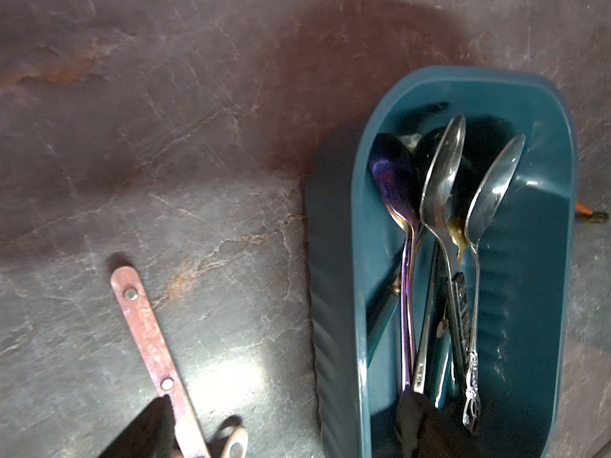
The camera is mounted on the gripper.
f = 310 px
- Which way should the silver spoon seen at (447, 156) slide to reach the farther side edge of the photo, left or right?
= left
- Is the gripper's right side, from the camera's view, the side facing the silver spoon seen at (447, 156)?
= yes
